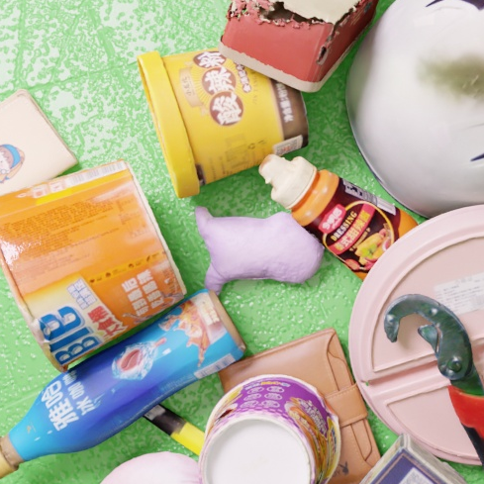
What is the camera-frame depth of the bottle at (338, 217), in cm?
73.2
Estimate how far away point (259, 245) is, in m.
0.741
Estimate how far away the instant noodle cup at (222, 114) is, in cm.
73.4
